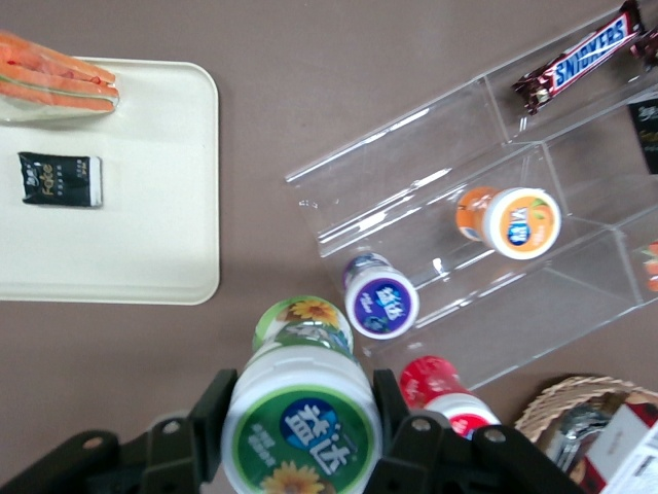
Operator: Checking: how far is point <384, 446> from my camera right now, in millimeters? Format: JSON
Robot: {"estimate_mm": 123}
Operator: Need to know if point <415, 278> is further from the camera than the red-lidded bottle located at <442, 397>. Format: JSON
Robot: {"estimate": true}
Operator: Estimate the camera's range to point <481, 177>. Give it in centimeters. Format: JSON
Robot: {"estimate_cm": 45.6}
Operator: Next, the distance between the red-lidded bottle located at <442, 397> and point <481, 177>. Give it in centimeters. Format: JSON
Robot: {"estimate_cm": 28.0}
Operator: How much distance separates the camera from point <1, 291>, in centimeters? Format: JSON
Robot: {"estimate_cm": 45.4}
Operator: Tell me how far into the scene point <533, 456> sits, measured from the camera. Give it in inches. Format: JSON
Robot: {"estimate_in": 3.6}
